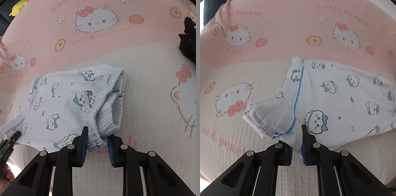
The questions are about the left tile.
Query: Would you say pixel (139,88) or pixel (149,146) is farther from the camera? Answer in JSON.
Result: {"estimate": "pixel (139,88)"}
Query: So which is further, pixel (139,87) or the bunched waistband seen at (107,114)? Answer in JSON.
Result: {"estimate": "pixel (139,87)"}
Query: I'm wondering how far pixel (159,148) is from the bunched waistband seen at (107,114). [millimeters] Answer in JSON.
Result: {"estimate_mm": 106}
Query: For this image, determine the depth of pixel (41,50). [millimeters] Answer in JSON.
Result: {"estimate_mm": 461}
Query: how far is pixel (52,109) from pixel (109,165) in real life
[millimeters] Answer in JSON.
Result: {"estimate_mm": 155}
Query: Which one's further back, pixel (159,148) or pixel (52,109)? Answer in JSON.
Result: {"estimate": "pixel (52,109)"}
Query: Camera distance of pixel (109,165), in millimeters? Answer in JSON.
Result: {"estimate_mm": 125}
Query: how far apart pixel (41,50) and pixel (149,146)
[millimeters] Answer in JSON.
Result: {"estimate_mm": 687}
